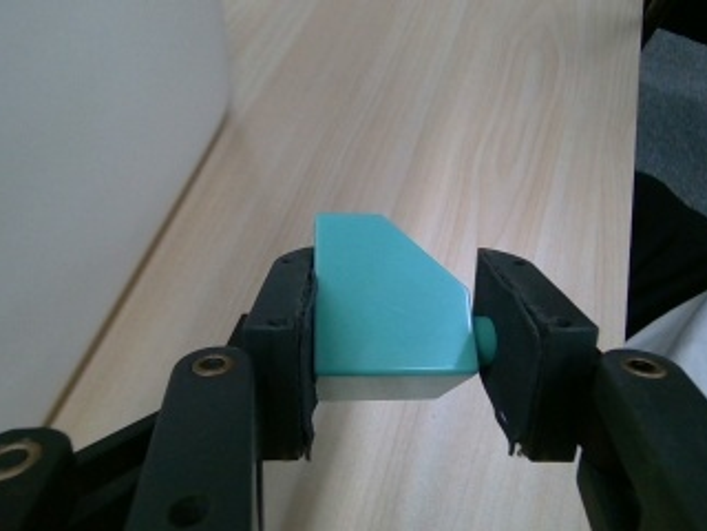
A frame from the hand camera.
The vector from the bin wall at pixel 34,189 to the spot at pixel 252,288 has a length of 3.5in.
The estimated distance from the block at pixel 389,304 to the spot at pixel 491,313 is 0.8in.
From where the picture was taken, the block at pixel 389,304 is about 3.7in away.
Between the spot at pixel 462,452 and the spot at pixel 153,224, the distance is 5.4in.
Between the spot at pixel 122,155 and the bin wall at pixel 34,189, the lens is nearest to the bin wall at pixel 34,189.
